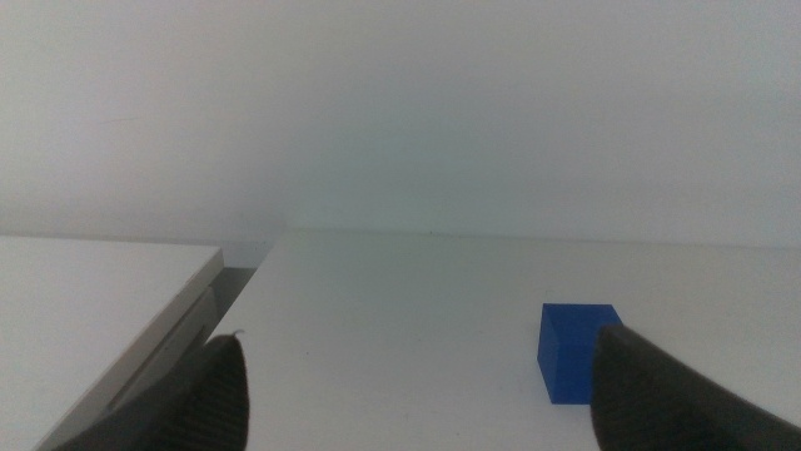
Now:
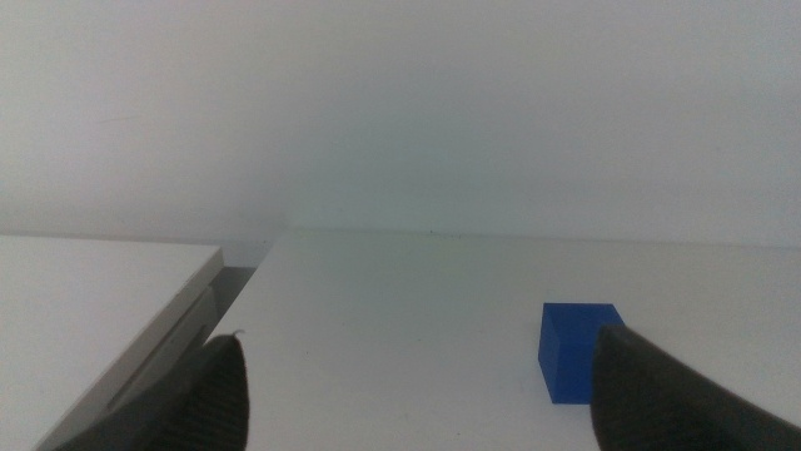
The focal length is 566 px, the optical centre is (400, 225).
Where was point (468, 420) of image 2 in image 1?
[468, 420]
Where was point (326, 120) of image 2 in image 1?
[326, 121]
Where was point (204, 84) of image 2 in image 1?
[205, 85]
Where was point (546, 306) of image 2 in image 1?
[545, 307]
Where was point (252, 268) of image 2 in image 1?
[252, 269]
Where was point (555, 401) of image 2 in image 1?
[554, 401]
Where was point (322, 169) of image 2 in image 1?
[322, 170]
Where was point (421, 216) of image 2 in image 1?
[420, 217]
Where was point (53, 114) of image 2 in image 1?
[53, 115]
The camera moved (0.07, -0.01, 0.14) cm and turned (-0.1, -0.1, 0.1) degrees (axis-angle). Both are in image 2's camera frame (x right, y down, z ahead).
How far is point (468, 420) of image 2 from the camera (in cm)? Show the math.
In image 1: (468, 420)
Lens distortion: small
Without the rotation = (468, 420) rotated by (0.1, 0.1, -0.1) degrees = (469, 419)
Shift in x = 469 - 468 = 1 px, too small to triangulate
Estimated depth ~ 38.2 cm
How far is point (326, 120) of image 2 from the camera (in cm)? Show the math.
In image 1: (326, 121)
Lens distortion: small
Without the rotation = (326, 121) rotated by (0.1, 0.1, -0.1) degrees = (327, 120)
Shift in x = 327 - 326 = 1 px, too small to triangulate
Estimated depth ~ 61.1 cm
